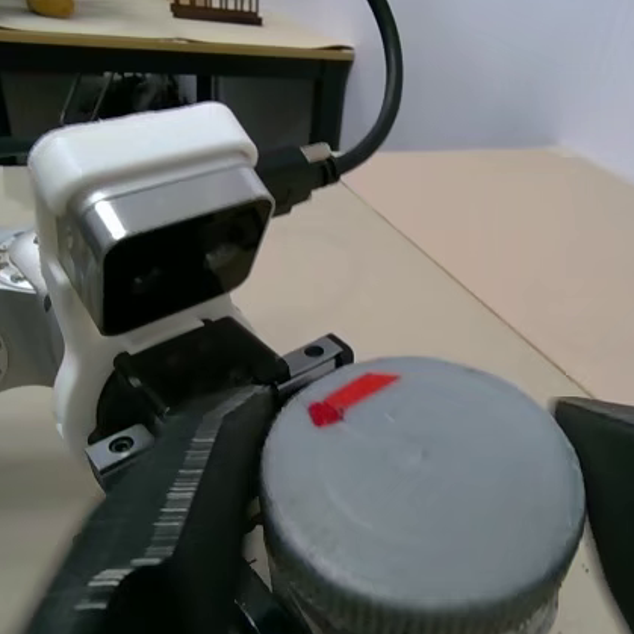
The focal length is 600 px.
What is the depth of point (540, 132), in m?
0.863
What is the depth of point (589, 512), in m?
0.091
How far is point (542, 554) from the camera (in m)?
0.078
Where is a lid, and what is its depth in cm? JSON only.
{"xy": [422, 495], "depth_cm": 8.4}
